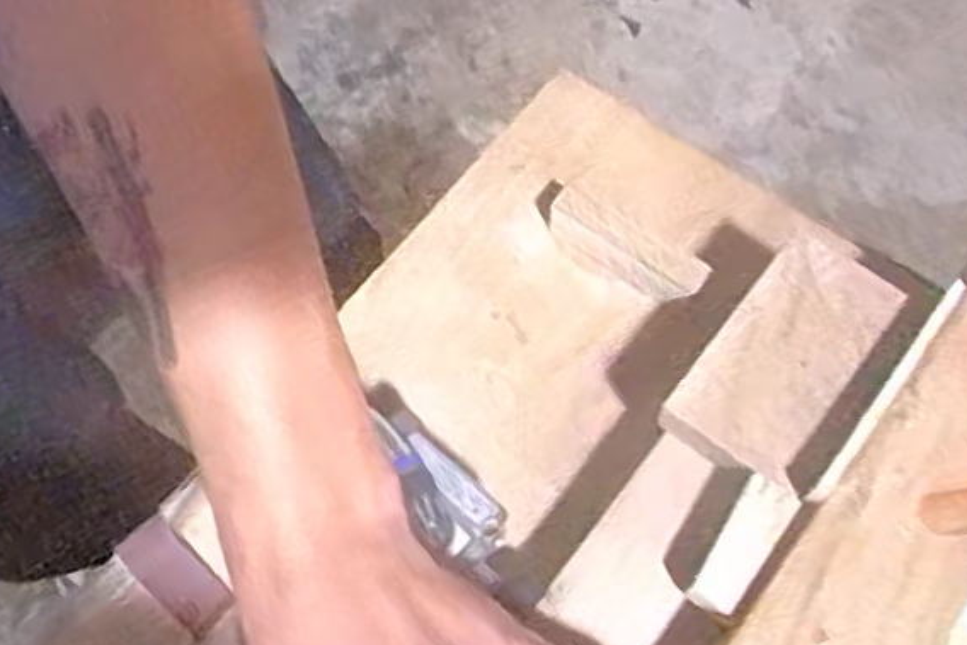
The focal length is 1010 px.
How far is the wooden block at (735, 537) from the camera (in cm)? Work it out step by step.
Edge pixels: (781, 483), (705, 611)
Real size ≈ 5.4 cm
Size in pixels = √((781 − 705)² + (611 − 483)²) = 149 px
Distance = focal length × real size / size in pixels = 1010 × 5.4 / 149 = 36.6 cm
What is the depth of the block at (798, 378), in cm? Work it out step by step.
Edge pixels: (857, 257), (716, 464)
Real size ≈ 9.5 cm
Size in pixels = √((857 − 716)² + (464 − 257)²) = 250 px
Distance = focal length × real size / size in pixels = 1010 × 9.5 / 250 = 38.4 cm
